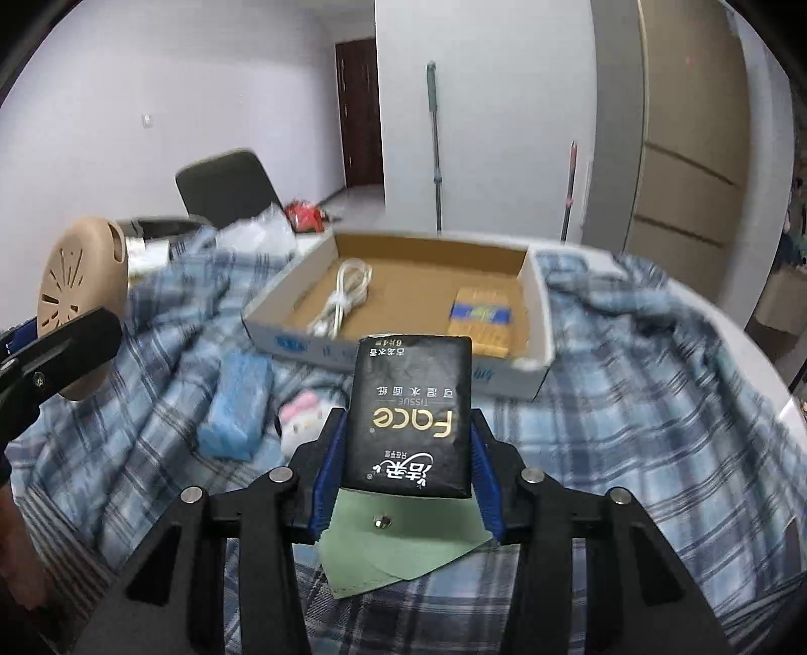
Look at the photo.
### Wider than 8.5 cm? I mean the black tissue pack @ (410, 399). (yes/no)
No.

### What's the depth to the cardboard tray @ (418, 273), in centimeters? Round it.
Relative to the camera, the cardboard tray @ (418, 273) sits at a depth of 35 cm.

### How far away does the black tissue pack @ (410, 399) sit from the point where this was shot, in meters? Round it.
The estimated depth of the black tissue pack @ (410, 399) from the camera is 0.11 m.

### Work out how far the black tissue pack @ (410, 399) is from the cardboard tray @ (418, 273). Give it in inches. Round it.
distance from the black tissue pack @ (410, 399) to the cardboard tray @ (418, 273) is roughly 10 in

